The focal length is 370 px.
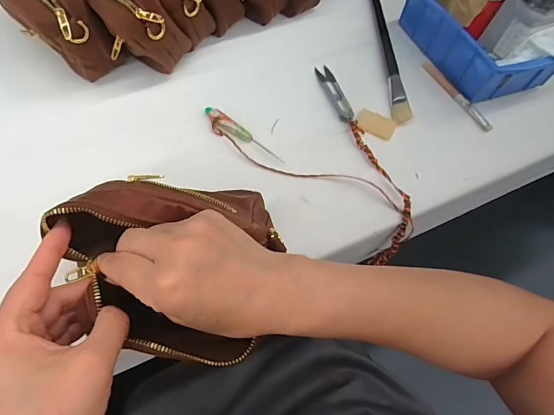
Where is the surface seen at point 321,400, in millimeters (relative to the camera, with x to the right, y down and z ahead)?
(54, 236, 463)

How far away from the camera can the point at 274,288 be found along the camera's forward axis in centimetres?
23.3

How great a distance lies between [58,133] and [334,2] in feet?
1.475

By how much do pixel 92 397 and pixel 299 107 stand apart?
38.2 cm

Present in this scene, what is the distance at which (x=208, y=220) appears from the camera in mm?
228

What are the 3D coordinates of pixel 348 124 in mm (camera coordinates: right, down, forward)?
(86, -100, 460)

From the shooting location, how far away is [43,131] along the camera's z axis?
1.422 ft

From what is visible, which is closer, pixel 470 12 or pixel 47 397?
pixel 47 397

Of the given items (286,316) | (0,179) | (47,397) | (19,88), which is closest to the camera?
(47,397)

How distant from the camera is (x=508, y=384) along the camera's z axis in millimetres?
283

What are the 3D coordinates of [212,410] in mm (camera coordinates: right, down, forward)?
(-83, 259, 474)

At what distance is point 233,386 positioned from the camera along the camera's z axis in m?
0.491

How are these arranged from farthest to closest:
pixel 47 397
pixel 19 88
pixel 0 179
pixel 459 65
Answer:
1. pixel 459 65
2. pixel 19 88
3. pixel 0 179
4. pixel 47 397

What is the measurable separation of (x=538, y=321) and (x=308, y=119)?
30.5 cm

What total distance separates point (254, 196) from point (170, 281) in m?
0.158

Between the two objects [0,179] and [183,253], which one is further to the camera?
[0,179]

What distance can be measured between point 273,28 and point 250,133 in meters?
0.213

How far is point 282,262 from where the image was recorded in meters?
0.246

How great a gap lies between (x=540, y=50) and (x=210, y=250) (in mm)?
490

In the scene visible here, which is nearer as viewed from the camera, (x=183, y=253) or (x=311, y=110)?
(x=183, y=253)

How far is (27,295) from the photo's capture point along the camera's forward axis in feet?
0.679

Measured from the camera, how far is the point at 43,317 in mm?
221

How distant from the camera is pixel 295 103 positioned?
0.477 meters
